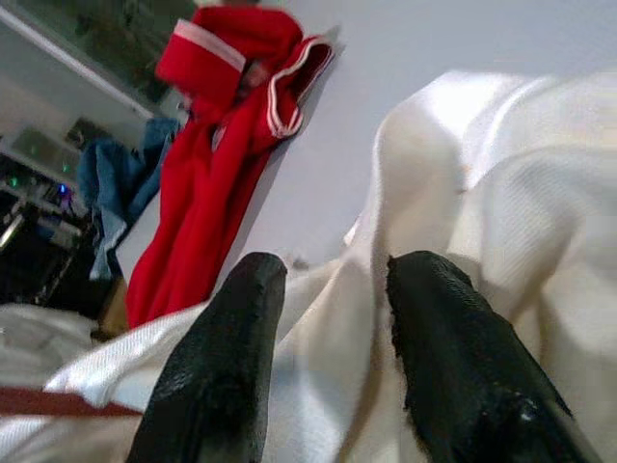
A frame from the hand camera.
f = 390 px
Question: Estimate, in the real 3D scene, the distance from the surface at column 439, row 107 to the surface at column 576, row 128. (in meters)
Answer: 0.05 m

Question: Estimate, in the real 3D scene, the distance from the surface at column 329, row 411 to the surface at column 337, row 48. (in meters)
Answer: 0.32 m

Question: Estimate, in the real 3D scene, the distance from the surface at column 67, row 339 to the surface at column 198, row 335. (in meters)
Answer: 1.31 m

Question: The surface at column 67, row 339 vs the surface at column 337, row 48: how much deeper into the scene is the first, in meters?
Answer: 0.80 m

Question: For this image, determine the depth of the surface at column 329, row 411. (in meters)
Answer: 0.10 m

Question: Tell me the distance from the viewpoint to the surface at column 439, row 107. (in meters)
Answer: 0.14 m

Question: Looking at this photo, what's the depth of the surface at column 198, row 335, in meters?
Answer: 0.07 m

Question: Which is closer to the camera if you compare the surface at column 496, row 136 and the surface at column 576, row 128?
Answer: the surface at column 576, row 128

